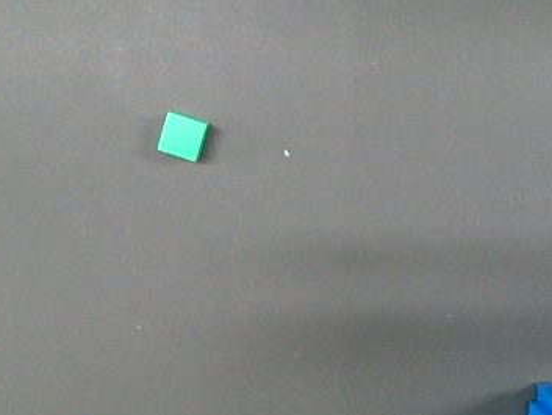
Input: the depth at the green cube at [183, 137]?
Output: 54.1 cm
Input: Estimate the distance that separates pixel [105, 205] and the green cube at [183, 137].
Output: 10.8 cm
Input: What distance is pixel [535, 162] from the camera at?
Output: 57.8 cm
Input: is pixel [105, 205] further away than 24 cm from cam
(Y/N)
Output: Y
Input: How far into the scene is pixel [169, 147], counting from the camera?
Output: 54.4 cm
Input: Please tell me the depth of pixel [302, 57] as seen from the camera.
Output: 55.7 cm
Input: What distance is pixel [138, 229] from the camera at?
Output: 58.2 cm
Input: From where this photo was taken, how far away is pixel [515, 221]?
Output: 58.8 cm
